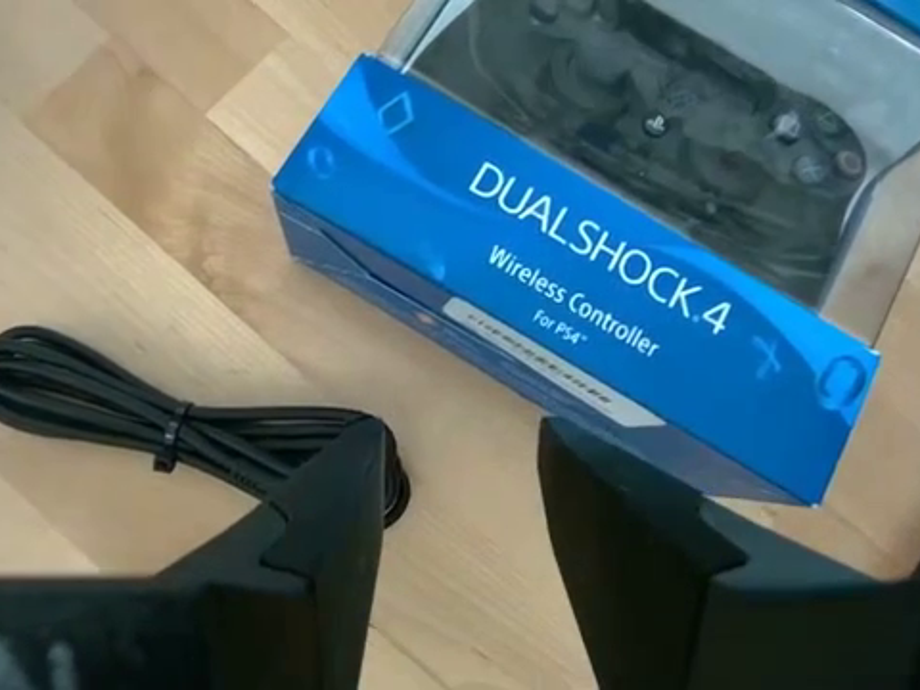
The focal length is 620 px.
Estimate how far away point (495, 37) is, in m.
0.201
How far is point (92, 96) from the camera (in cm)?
22.9
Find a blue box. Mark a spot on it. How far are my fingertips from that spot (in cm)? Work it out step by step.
Where the fingertips would meet: at (466, 451), depth ≈ 10.9 cm
Blue box: at (516, 257), depth ≈ 16.8 cm
Forward = object depth - fingertip depth = 16.8 - 10.9 = 5.9 cm
Right of the fingertips ≈ 1.9 cm
Down from the fingertips ≈ -4.2 cm
Straight-line distance = sqrt(forward^2 + right^2 + down^2) = sqrt(5.9^2 + 1.9^2 + (-4.2)^2) = 7.5 cm
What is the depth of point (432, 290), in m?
0.175
